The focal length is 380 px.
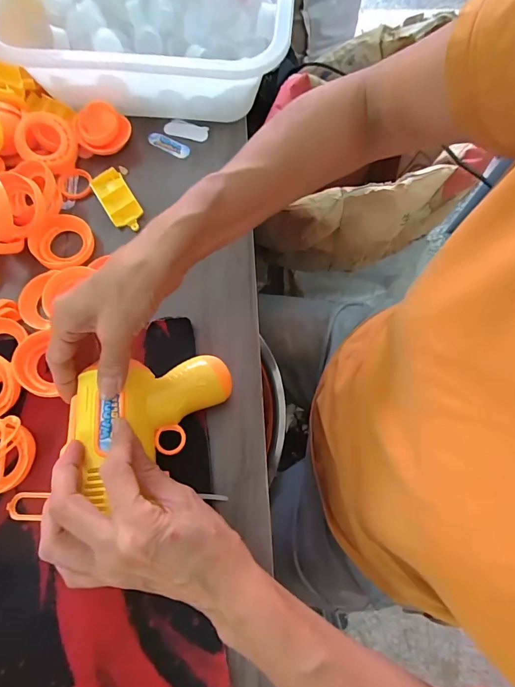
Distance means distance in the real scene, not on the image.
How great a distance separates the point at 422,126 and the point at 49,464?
38.0cm

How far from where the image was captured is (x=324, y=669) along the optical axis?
0.705ft

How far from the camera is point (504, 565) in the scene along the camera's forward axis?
0.17 metres

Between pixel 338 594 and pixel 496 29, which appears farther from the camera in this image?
pixel 338 594

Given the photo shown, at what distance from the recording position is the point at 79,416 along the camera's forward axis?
27.3 cm

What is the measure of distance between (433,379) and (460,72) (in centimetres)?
17.8

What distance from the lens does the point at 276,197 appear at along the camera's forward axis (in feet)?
0.93

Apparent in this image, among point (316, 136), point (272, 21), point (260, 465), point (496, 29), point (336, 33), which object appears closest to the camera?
point (496, 29)

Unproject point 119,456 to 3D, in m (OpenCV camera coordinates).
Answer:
(-0.086, 0.070, 0.235)

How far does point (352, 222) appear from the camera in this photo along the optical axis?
1.657 feet

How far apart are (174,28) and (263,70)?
0.14 m

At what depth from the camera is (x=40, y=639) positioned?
275 mm

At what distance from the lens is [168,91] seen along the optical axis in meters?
0.38

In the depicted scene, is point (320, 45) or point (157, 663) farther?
point (320, 45)

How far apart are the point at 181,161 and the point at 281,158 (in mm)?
208

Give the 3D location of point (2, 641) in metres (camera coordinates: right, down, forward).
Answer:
(-0.184, 0.215, 0.271)

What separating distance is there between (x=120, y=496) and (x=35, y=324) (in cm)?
20.9

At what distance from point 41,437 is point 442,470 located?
0.983 ft

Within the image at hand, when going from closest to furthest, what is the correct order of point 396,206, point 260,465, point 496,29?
point 496,29
point 260,465
point 396,206

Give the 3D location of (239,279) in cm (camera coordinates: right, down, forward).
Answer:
(-1.8, -6.6, 39.0)

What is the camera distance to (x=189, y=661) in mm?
272

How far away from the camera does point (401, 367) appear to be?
0.815 ft
